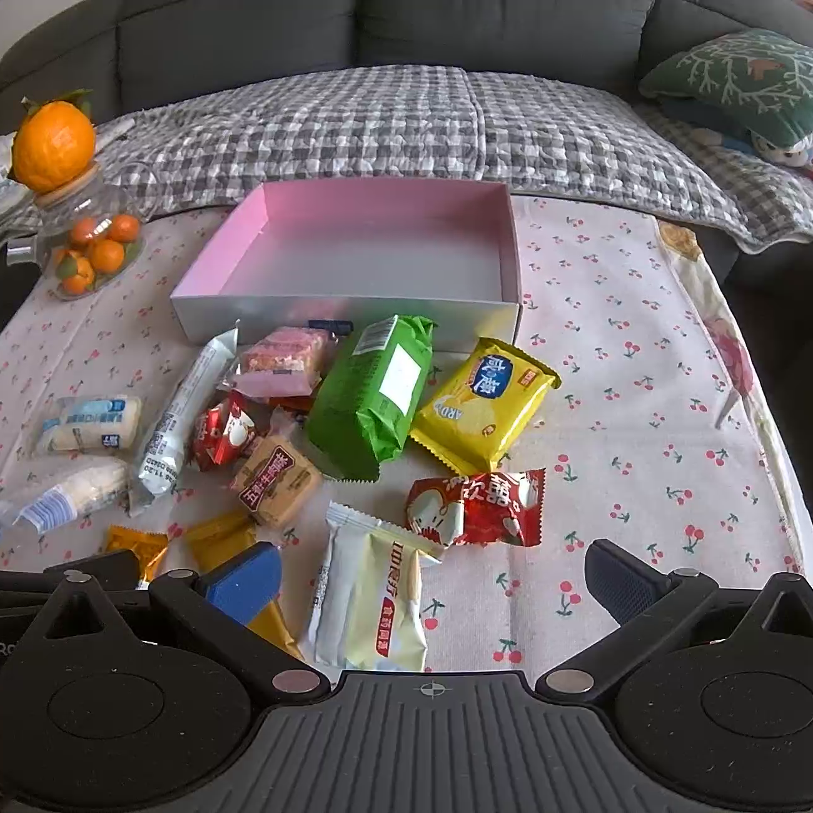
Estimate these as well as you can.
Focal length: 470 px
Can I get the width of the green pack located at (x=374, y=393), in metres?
approximately 0.053 m
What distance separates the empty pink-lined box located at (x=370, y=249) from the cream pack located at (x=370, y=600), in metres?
approximately 0.309 m
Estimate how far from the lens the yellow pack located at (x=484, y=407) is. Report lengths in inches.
approximately 10.3 in
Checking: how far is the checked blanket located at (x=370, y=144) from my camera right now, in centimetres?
approximately 42.6 cm
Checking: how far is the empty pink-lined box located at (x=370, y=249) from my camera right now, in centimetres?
approximately 39.3 cm
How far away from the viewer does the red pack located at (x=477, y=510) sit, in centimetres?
approximately 22.2 cm
